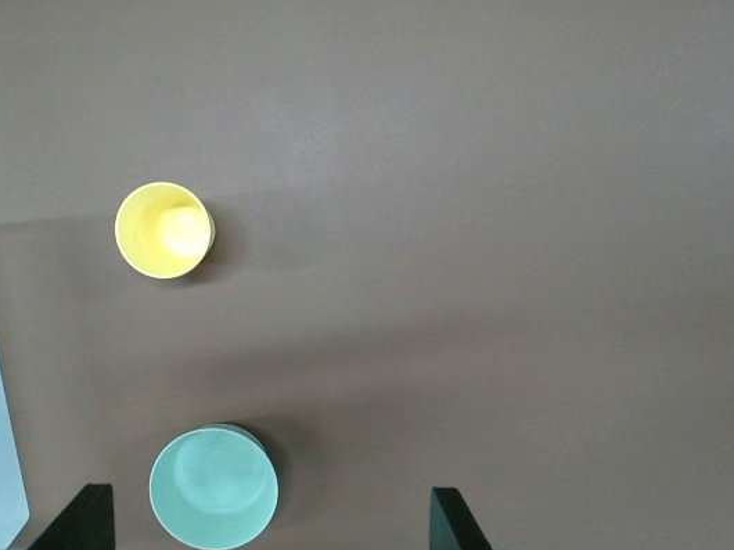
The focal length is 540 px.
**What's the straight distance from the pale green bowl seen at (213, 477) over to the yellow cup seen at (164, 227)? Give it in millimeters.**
254 millimeters

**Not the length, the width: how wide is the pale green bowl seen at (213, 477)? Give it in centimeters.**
11.8 centimeters

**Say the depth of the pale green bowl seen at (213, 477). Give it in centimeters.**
54.2 centimeters

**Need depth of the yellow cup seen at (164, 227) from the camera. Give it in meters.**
0.506 meters

